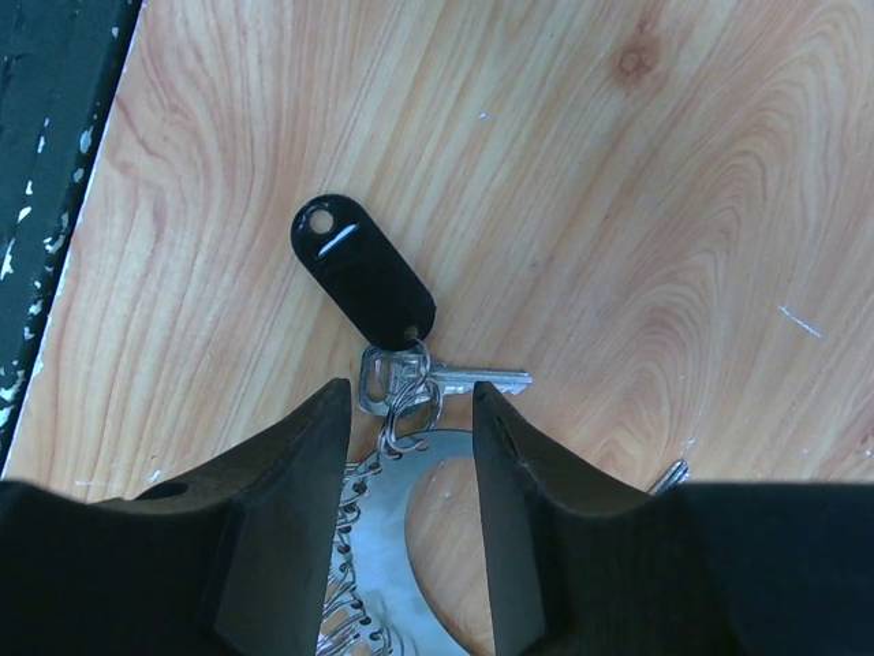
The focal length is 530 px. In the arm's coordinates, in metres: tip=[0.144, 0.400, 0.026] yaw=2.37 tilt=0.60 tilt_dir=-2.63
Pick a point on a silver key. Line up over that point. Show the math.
Silver key: pixel (387, 369)
Going straight down, the gripper lands at: (405, 382)
Gap right in the image ≈ -0.005 m
Gap up in the image ≈ 0.004 m
Image right, in the arm's axes = (cos(yaw), sin(yaw)) = (cos(2.37), sin(2.37)) = (-0.717, 0.697)
Image up, in the arm's axes = (-sin(yaw), cos(yaw)) = (-0.697, -0.717)
Move = gap right · image right + gap up · image up = -0.005 · (-0.717, 0.697) + 0.004 · (-0.697, -0.717) = (0.001, -0.006) m
New position = tip + move = (0.144, 0.400) + (0.001, -0.006) = (0.145, 0.394) m
Length of the move = √(0.001² + (-0.006)²) = 0.006 m
Already lined up (within 0.02 m)? 0.006 < 0.02, so yes
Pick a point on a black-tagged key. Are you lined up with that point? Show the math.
Black-tagged key: pixel (337, 242)
Going straight down, the gripper lands at: (405, 382)
Gap right in the image ≈ -0.018 m
Gap up in the image ≈ 0.041 m
Image right, in the arm's axes = (cos(yaw), sin(yaw)) = (cos(2.37), sin(2.37)) = (-0.717, 0.697)
Image up, in the arm's axes = (-sin(yaw), cos(yaw)) = (-0.697, -0.717)
Move = gap right · image right + gap up · image up = -0.018 · (-0.717, 0.697) + 0.041 · (-0.697, -0.717) = (-0.016, -0.042) m
New position = tip + move = (0.144, 0.400) + (-0.016, -0.042) = (0.128, 0.358) m
Length of the move = √((-0.016)² + (-0.042)²) = 0.045 m
Lined up (within 0.02 m)? 0.045 ≥ 0.02, so no
